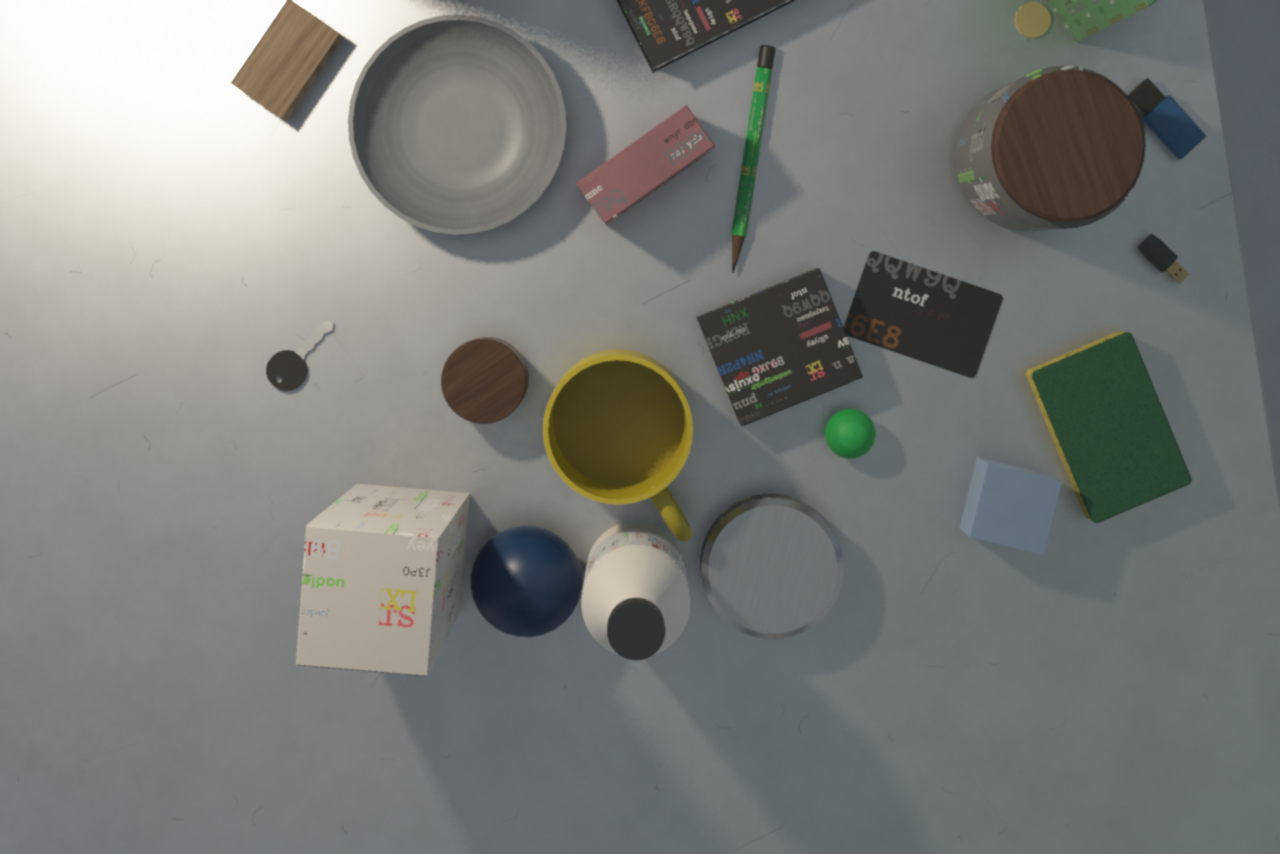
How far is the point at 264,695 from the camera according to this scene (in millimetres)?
1408

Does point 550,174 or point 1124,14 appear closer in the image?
point 1124,14

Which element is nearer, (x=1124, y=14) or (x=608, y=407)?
(x=1124, y=14)

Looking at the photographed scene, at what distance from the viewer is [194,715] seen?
140.9 centimetres

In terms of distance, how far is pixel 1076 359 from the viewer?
1.369 metres

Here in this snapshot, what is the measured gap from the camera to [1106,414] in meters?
1.371

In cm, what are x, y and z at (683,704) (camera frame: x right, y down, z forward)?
(2.7, 17.0, 141.0)

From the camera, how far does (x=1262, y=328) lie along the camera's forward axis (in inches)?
91.74

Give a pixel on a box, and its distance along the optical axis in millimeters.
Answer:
(382, 580), 1182 millimeters

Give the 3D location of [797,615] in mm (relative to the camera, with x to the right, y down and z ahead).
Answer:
(94, 112, 1370)

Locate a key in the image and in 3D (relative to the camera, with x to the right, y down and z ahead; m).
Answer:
(294,362), at (-0.209, -0.039, 1.390)

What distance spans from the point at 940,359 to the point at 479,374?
280mm

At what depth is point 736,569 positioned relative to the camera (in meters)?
1.368

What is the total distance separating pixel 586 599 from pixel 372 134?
31.7 cm

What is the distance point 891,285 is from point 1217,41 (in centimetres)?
105.7

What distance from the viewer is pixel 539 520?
140.1 centimetres

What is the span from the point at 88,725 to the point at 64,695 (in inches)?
0.93

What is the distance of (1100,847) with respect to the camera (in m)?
1.417
